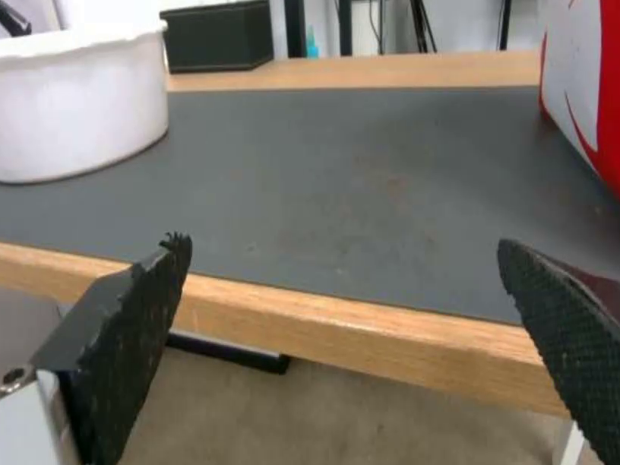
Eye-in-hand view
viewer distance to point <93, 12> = 101 centimeters
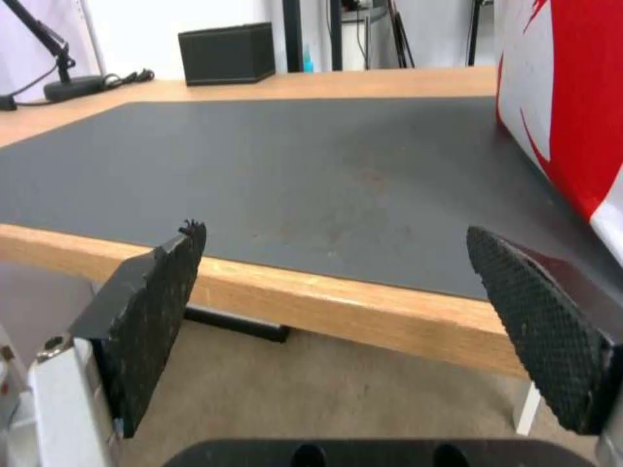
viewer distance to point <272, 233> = 28 centimeters
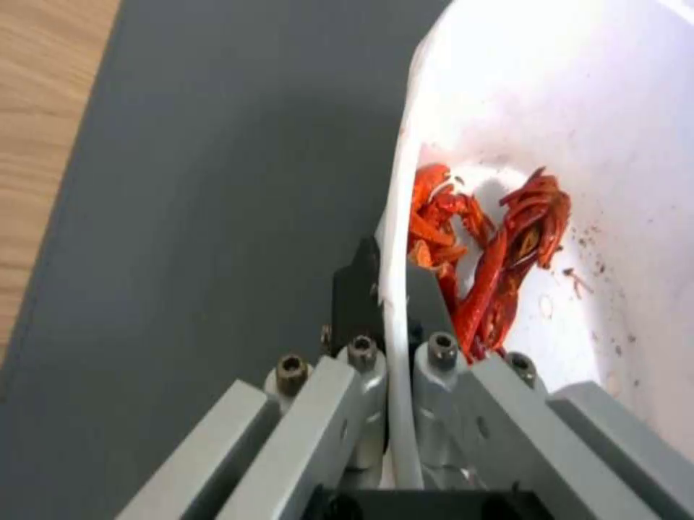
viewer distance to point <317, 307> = 18 centimeters
